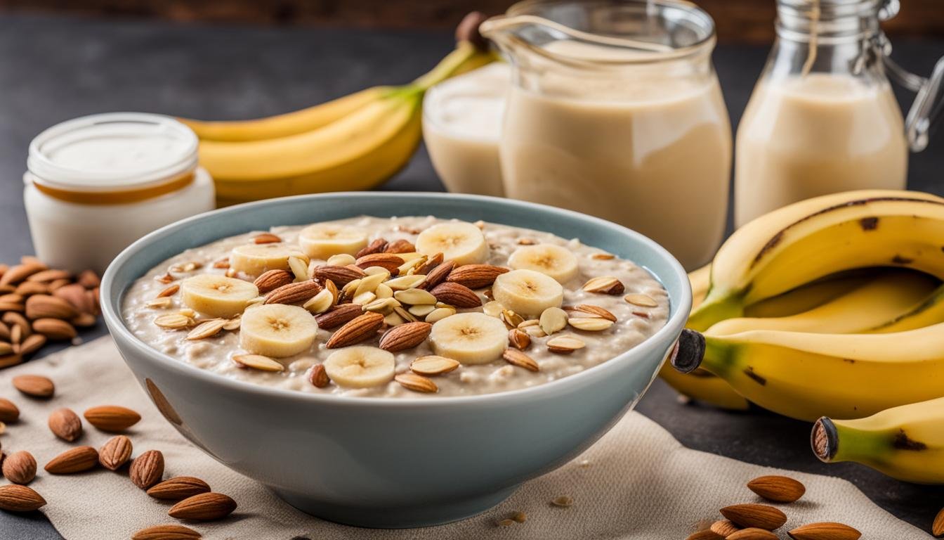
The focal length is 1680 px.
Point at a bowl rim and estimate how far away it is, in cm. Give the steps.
Position in the image: (340, 399)
Endpoints: (104, 309), (689, 309)
Size in pixels = 689 - 104 = 585 px
Real size ≈ 17.8 cm
Distance from the camera = focal length * real size / size in pixels = 1680 * 17.8 / 585 = 51.1 cm
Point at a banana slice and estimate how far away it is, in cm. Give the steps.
Position in the image: (469, 337)
Endpoints: (430, 336), (507, 339)
Size in pixels = sqrt((507 - 430)^2 + (339 - 336)^2) = 77 px
Real size ≈ 2.4 cm
Distance from the camera = focal length * real size / size in pixels = 1680 * 2.4 / 77 = 52.4 cm
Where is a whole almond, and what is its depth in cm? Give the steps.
Position in the image: (203, 507)
Endpoints: (167, 512), (235, 504)
Size in pixels = sqrt((235 - 167)^2 + (512 - 504)^2) = 68 px
Real size ≈ 2.2 cm
Distance from the camera = focal length * real size / size in pixels = 1680 * 2.2 / 68 = 54.4 cm
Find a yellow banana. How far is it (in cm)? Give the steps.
Position in the image: (287, 118)
Endpoints: (197, 136), (398, 88)
Size in pixels = sqrt((398 - 197)^2 + (136 - 88)^2) = 207 px
Real size ≈ 10.3 cm
Distance from the camera = focal length * real size / size in pixels = 1680 * 10.3 / 207 = 83.6 cm
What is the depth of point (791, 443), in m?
0.587
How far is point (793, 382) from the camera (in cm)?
55.9
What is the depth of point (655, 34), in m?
0.732
